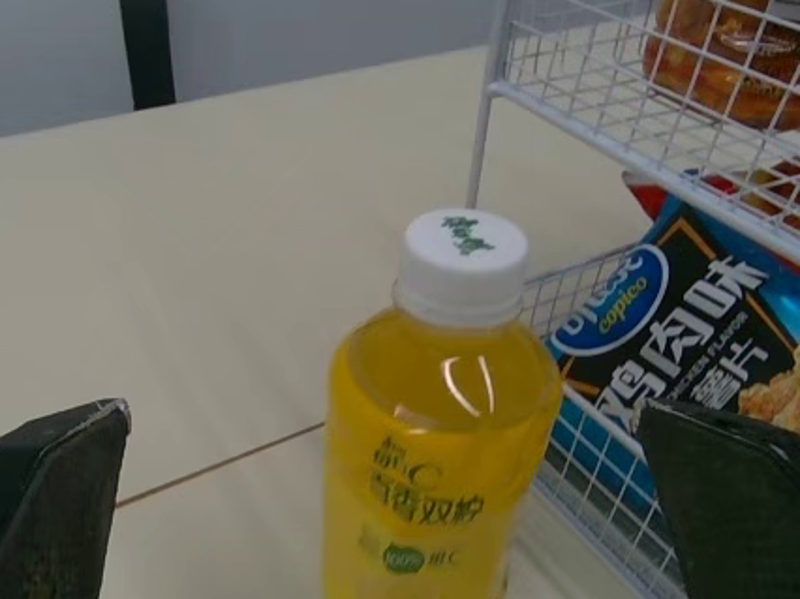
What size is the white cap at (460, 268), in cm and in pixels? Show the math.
True size: about 2.8 cm
Edges: (403, 262), (524, 275)
Size in pixels = sqrt((524 - 403)^2 + (275 - 262)^2) = 122 px
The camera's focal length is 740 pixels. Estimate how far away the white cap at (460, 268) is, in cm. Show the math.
Distance = focal length * true size / size in pixels = 740 * 2.8 / 122 = 17.0 cm
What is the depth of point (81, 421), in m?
0.085
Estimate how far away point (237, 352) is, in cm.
35.6
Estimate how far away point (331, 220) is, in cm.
45.5
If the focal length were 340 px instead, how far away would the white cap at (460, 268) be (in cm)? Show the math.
Distance = focal length * true size / size in pixels = 340 * 2.8 / 122 = 7.8 cm
